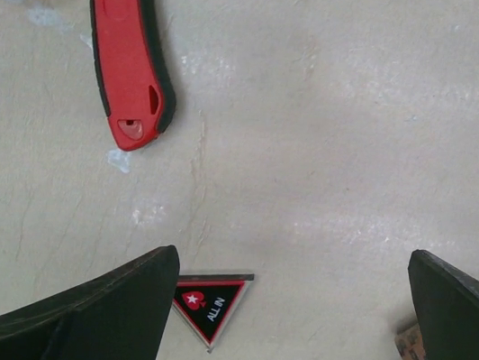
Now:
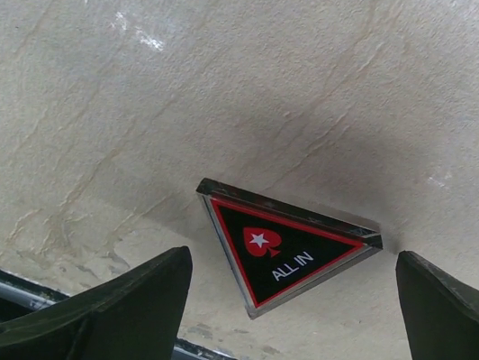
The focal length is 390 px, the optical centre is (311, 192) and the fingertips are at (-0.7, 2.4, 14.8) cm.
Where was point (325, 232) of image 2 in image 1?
[222, 281]
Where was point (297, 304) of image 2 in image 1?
[235, 336]
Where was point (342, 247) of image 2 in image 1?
[235, 287]
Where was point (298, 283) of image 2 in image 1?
[224, 319]
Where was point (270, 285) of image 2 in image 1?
[210, 325]
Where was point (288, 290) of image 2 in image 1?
[221, 326]
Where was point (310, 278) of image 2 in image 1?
[228, 313]
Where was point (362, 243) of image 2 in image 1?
[243, 281]
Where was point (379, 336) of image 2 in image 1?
[295, 343]
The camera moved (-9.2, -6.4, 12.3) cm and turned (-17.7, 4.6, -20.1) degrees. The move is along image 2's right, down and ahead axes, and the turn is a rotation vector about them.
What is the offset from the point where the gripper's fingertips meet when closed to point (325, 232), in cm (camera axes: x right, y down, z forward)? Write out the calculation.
In image 1: (222, 281)
Lens distortion: small
With the camera's turn undone = (222, 281) rotated by (17.7, -4.6, 20.1) degrees = (185, 120)
Disparity in x = 185 - 325 = -140 px
Pixels from centre = 185 - 311 = -126 px
Depth = (focal length * move right - pixels from centre * move ahead) / disparity = (390 * (-9.2) - (-126) * 12.3) / (-140) = (-3588 - (-1549.8)) / (-140) = -2038.2 / (-140) = 14.6 cm
Right of the camera = (x - centre x) * depth / focal length = (325 - 311) * 14.6 / 390 = 0.5 cm
Down from the camera = (y - centre y) * depth / focal length = (232 - 192) * 14.6 / 390 = 1.5 cm
From the fingertips = (right, down, depth) - fingertips = (0.5, 1.5, 14.6) - (-0.7, 2.4, 14.8) = (1.2, -0.9, -0.2) cm
Between the fingers? maybe
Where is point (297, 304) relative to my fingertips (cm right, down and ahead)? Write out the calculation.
In image 1: (235, 336)
Lens distortion: small
With the camera's turn undone = (235, 336) rotated by (17.7, -4.6, 20.1) degrees = (184, 175)
Disparity in y = 175 - 304 = -129 px
Pixels from centre = 175 - 192 = -17 px
Depth = (focal length * move down - pixels from centre * move ahead) / disparity = (390 * (-6.4) - (-17) * 12.3) / (-129) = (-2496 - (-209.1)) / (-129) = -2286.9 / (-129) = 17.7 cm
Right of the camera = (x - centre x) * depth / focal length = (297 - 311) * 17.7 / 390 = -0.6 cm
Down from the camera = (y - centre y) * depth / focal length = (304 - 192) * 17.7 / 390 = 5.1 cm
From the fingertips = (right, down, depth) - fingertips = (-0.6, 5.1, 17.7) - (-0.7, 2.4, 14.8) = (0.1, 2.7, 2.9) cm
Between the fingers? no
